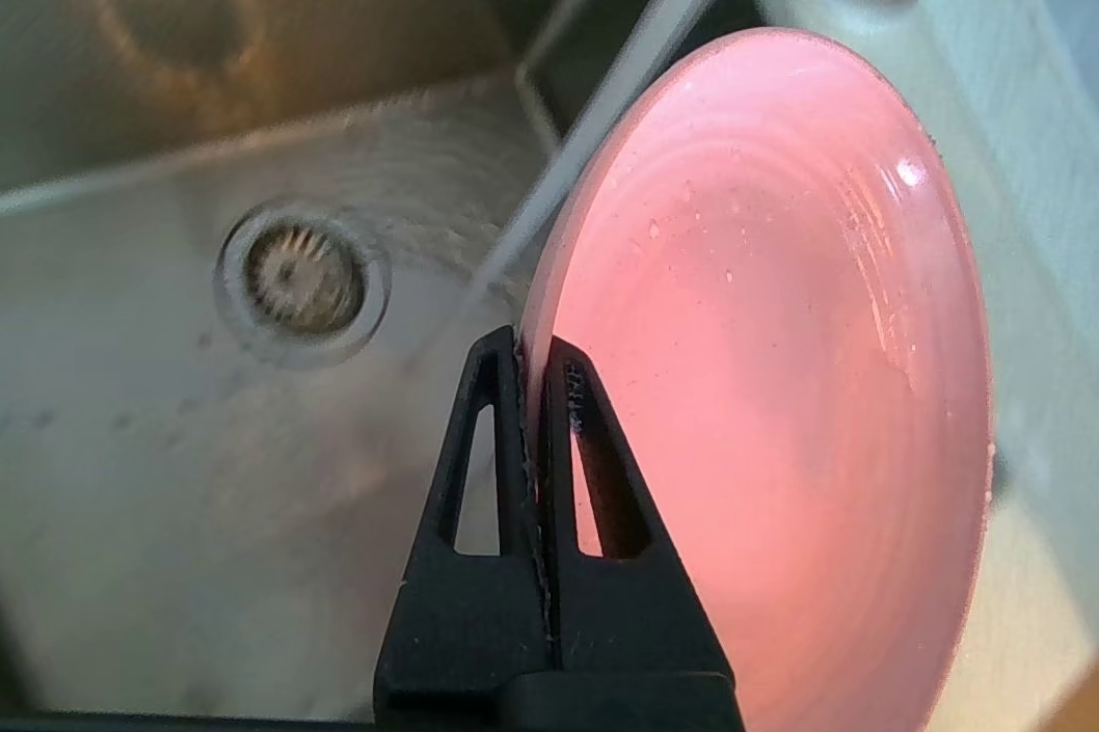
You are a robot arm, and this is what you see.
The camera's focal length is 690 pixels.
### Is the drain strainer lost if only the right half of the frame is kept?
Yes

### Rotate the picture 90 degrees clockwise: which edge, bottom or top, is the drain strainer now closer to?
Top

